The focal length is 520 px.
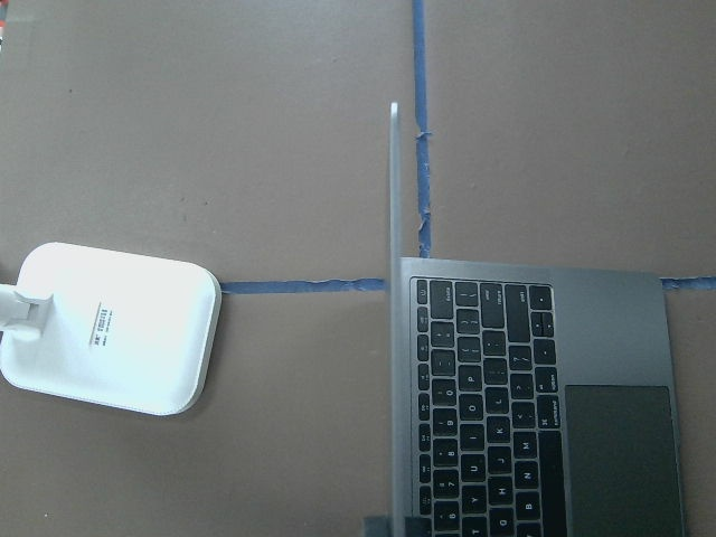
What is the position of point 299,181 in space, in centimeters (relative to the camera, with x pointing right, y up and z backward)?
(-5.1, 7.7, -44.6)

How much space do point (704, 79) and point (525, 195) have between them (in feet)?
0.588

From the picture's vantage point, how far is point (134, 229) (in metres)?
0.452

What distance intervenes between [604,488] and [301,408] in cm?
22.4

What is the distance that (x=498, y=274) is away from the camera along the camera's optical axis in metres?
0.396

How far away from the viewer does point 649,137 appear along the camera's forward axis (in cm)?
42.3

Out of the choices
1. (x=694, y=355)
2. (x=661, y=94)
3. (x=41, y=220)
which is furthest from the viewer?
(x=41, y=220)

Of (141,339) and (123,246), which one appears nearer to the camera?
(141,339)

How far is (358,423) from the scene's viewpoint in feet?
1.305

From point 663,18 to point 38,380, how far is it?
60.0 cm

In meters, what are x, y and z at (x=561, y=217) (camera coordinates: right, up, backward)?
(0.162, 0.043, -0.416)

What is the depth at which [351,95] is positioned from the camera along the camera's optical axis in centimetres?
45.7

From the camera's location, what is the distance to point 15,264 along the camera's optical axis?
0.456 m

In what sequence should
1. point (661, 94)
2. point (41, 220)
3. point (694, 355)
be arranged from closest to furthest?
1. point (694, 355)
2. point (661, 94)
3. point (41, 220)

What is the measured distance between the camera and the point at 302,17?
1.570 ft

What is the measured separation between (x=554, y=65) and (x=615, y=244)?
6.41 inches

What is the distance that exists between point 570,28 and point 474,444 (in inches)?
14.07

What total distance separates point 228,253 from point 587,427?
0.309m

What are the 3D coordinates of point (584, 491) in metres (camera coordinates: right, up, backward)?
(0.156, -0.153, -0.360)

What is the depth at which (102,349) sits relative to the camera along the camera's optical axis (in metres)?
0.412

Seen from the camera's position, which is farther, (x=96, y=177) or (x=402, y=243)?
(x=96, y=177)

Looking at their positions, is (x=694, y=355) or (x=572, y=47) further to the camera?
(x=572, y=47)

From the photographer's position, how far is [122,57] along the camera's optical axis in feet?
1.605
